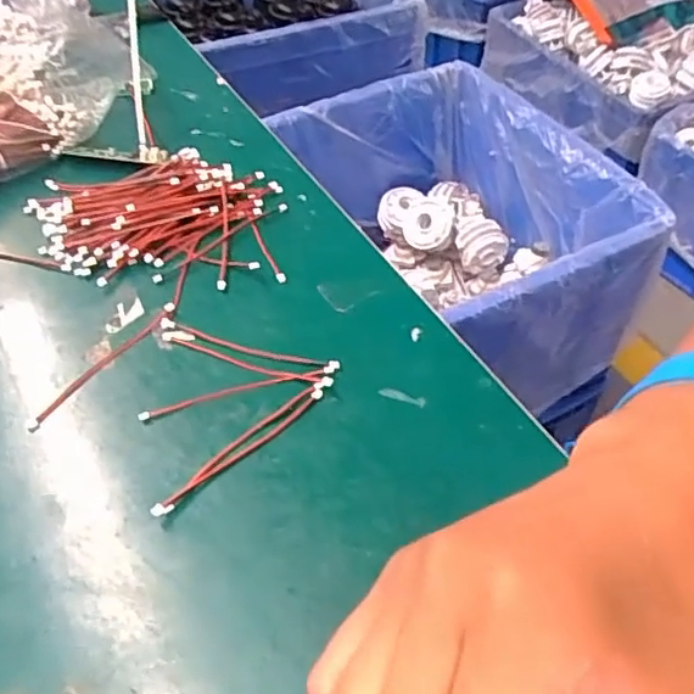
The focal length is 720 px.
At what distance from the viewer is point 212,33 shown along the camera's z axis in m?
1.172

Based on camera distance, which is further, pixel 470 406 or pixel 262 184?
pixel 262 184

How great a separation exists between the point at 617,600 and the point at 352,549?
0.190 m

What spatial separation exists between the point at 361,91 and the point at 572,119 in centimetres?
71.9

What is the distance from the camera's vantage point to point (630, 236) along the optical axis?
0.730 meters

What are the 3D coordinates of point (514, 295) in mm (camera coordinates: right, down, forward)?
(157, -49, 674)

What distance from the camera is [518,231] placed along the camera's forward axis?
3.309 ft

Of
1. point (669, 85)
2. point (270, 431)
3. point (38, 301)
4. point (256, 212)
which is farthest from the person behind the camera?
point (669, 85)

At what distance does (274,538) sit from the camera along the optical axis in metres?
0.336

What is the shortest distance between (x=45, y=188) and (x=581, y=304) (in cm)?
51.4

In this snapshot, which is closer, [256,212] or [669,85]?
[256,212]

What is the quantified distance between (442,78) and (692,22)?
0.807 metres

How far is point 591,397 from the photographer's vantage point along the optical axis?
0.917 meters

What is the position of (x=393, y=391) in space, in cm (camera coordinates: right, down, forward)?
(2.5, 2.4, 38.9)

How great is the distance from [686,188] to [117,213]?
3.659ft

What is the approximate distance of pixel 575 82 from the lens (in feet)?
4.824

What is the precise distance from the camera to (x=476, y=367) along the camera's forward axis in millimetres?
402

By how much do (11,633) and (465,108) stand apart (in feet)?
2.788

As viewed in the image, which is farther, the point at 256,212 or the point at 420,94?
the point at 420,94

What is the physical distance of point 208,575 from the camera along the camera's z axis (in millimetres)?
326

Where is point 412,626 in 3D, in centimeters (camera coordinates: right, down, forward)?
(1.5, 6.4, 16.3)

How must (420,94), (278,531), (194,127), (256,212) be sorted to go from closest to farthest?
1. (278,531)
2. (256,212)
3. (194,127)
4. (420,94)

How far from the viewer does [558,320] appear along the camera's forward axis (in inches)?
28.89
